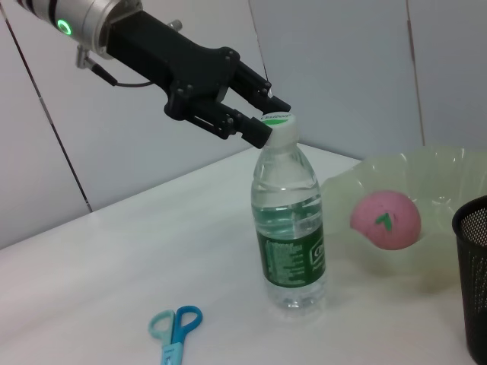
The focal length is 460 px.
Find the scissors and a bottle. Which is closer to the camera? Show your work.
Scissors: at (173, 338), depth ≈ 43.4 cm
Bottle: at (286, 197), depth ≈ 37.3 cm
Depths: 37.3 < 43.4
Answer: bottle
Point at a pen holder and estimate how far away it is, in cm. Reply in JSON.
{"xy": [470, 217], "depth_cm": 32.7}
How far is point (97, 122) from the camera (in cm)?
80.0
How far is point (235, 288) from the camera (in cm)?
49.4
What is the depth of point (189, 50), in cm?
35.4
